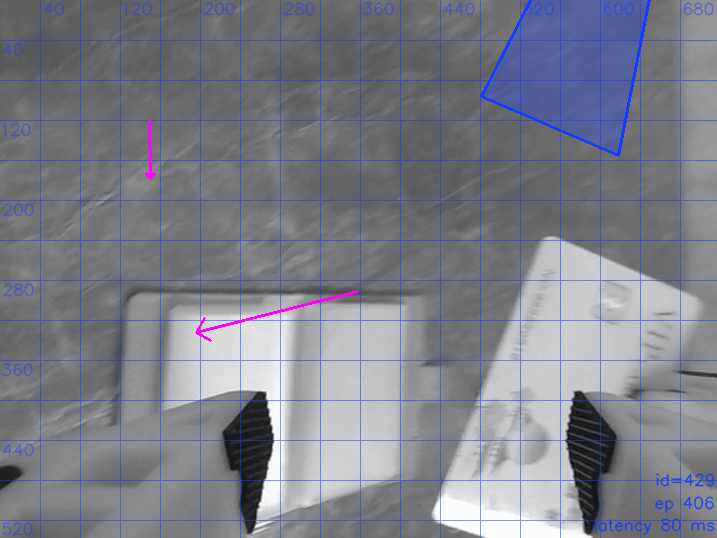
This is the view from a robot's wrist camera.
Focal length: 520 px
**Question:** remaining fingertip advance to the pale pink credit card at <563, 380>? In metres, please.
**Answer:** Roughly 0.042 metres.

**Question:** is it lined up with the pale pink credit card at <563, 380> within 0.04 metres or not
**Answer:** No.

